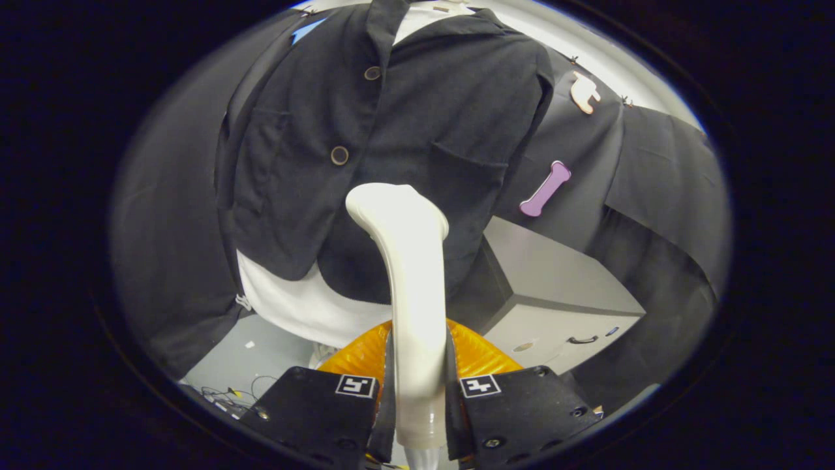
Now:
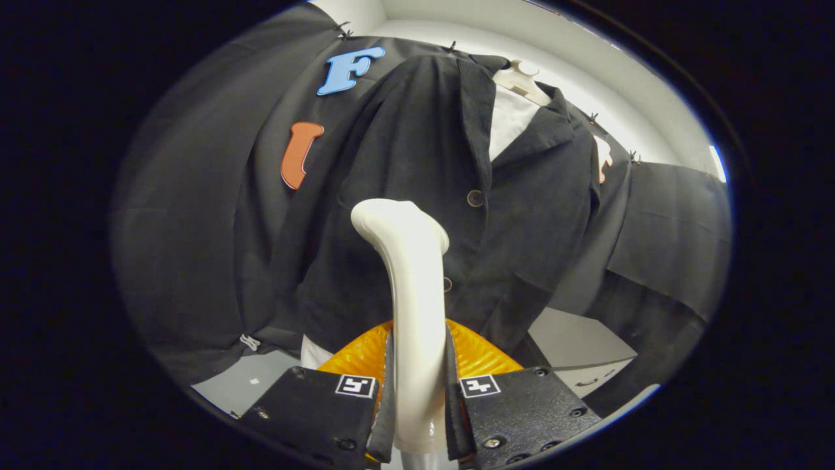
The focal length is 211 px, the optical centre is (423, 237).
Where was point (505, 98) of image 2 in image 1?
[419, 13]
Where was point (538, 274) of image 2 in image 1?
[469, 138]
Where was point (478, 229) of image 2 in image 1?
[377, 93]
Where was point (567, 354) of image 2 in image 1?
[550, 271]
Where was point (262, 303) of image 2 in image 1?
hidden
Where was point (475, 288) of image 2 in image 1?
[383, 151]
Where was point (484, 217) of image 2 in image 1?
[382, 82]
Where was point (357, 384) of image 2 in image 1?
on the gripper
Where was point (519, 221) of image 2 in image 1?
[428, 84]
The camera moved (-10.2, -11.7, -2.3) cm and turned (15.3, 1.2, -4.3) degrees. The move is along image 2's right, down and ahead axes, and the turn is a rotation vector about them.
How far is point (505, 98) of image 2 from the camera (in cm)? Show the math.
Match in image 1: (419, 13)
Lens distortion: too large to triangulate
Estimated depth ≈ 22.0 cm
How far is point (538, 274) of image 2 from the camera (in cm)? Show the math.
Match in image 1: (469, 138)
Lens distortion: too large to triangulate
Estimated depth ≈ 24.6 cm
